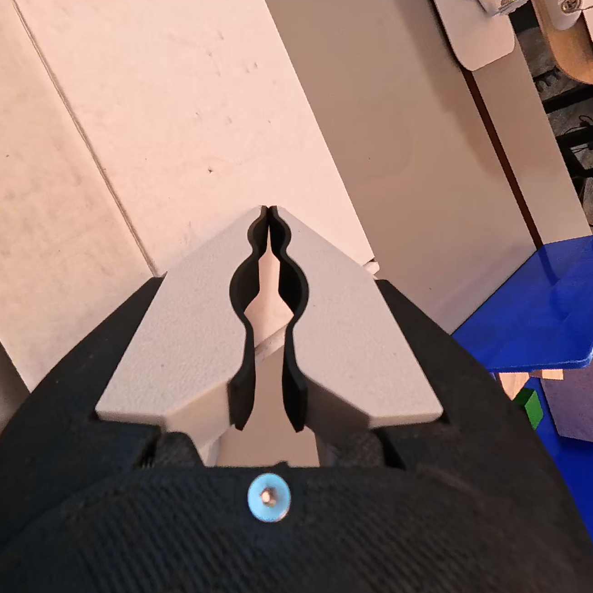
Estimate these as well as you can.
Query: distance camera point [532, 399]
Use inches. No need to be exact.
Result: ~14in.
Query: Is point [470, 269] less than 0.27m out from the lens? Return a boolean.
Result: False
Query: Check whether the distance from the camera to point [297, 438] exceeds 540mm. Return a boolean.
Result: False
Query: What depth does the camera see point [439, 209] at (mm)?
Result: ~328mm.
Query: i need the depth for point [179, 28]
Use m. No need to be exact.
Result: ~0.13m.
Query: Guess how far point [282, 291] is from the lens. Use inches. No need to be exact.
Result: ~4in.
